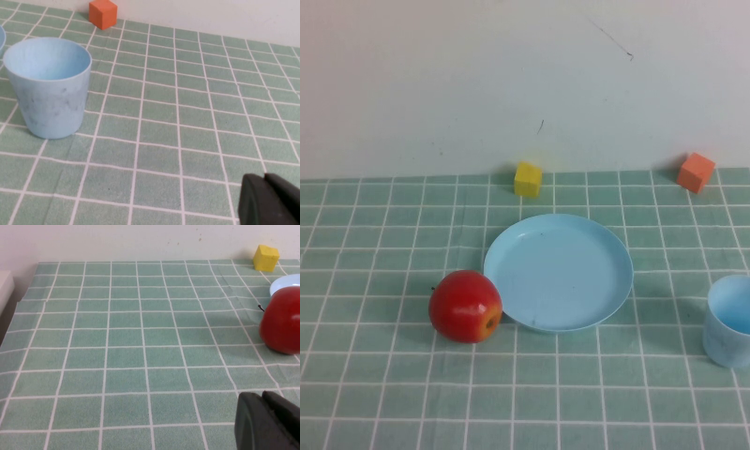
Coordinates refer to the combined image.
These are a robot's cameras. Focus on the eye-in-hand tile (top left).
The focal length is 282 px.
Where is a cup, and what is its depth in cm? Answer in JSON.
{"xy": [48, 86], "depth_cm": 25.8}
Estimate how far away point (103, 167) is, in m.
0.298
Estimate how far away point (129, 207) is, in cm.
26.9
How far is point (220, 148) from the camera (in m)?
0.353
